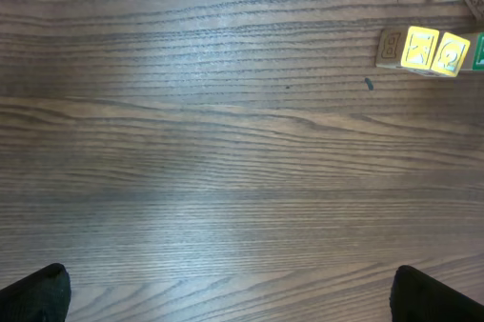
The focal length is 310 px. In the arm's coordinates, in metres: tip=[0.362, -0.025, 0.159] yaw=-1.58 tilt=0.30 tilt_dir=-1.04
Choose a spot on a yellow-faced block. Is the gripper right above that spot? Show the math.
Yellow-faced block: at (454, 47)
Spot straight below the gripper: (172, 152)
Error right in the picture: about 0.229 m
Error up in the picture: about 0.086 m
Picture right, in the arm's axes = (cos(yaw), sin(yaw)) = (cos(-1.58), sin(-1.58)) = (-0.009, -1.000)
Picture up, in the arm's axes = (-sin(yaw), cos(yaw)) = (1.000, -0.009)
Move = error right * picture right + error up * picture up = 0.229 * (-0.009, -1.000) + 0.086 * (1.000, -0.009) = (0.084, -0.230) m
New position = tip + move = (0.362, -0.025) + (0.084, -0.230) = (0.446, -0.255) m
Distance to move = sqrt(0.084^2 + (-0.230)^2) = 0.245 m
Lined up (within 0.02 m)? 0.245 >= 0.02, so no
